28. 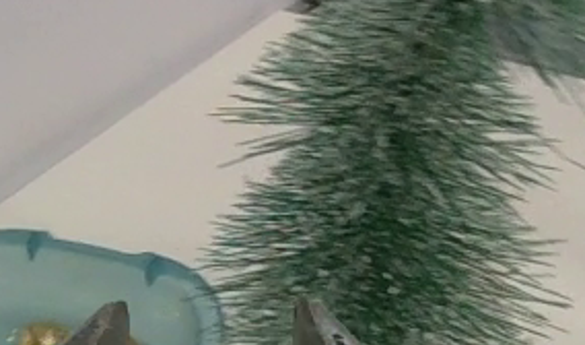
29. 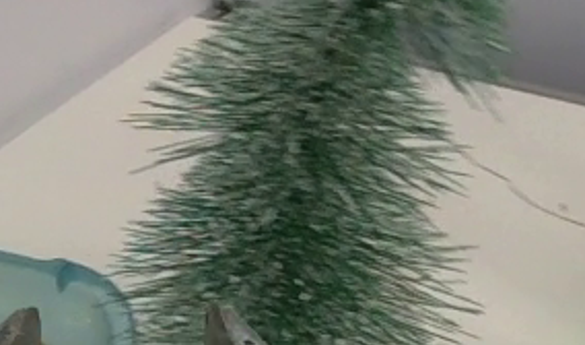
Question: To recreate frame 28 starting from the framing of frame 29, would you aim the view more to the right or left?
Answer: left

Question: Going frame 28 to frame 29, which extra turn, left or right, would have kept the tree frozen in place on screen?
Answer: left

